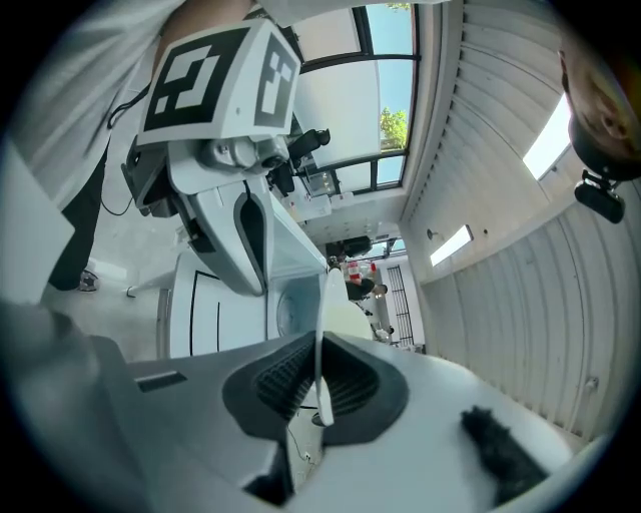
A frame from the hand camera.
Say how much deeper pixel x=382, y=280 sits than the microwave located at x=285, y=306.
About 3.64m
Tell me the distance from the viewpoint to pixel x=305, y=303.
About 0.73m
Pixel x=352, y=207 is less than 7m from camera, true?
Yes
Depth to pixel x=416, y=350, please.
About 2.70m
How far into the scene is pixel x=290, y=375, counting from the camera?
About 0.07m
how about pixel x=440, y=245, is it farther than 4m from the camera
No
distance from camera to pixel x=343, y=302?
About 0.15m
